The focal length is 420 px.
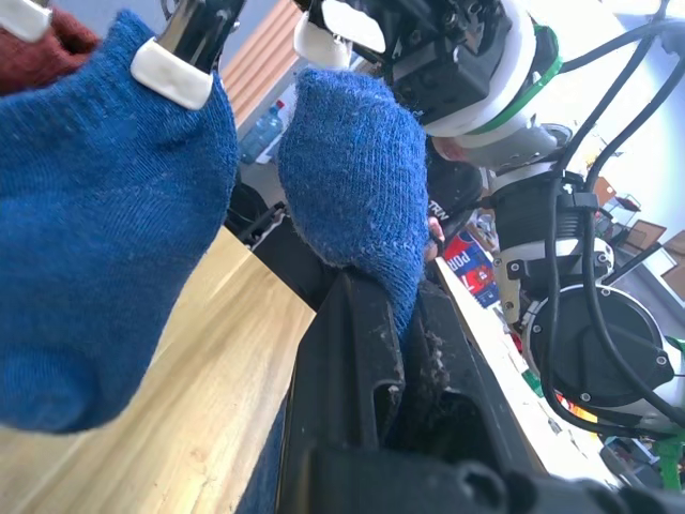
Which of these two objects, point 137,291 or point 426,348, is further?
point 137,291

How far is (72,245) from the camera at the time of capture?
11.3 centimetres

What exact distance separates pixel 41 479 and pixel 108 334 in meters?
0.17

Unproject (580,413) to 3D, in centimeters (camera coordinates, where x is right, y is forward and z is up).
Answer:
(13.5, 23.1, -8.6)

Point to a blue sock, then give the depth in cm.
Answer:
(96, 214), 11.4 cm

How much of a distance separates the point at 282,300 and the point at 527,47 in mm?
457

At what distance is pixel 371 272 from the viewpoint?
0.08m

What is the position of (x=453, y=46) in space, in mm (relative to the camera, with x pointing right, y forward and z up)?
(41, 149, 76)

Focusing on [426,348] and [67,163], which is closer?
[426,348]

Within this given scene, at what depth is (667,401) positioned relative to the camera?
0.21 metres

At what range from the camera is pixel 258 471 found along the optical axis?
0.08 meters

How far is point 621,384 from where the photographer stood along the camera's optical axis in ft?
0.70

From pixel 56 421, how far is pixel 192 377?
0.24m

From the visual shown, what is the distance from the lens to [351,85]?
0.10 metres

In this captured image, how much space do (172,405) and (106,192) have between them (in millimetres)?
259

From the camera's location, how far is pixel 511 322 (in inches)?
9.91

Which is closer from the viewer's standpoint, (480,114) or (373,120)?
(373,120)

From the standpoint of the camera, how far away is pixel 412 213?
0.09 meters
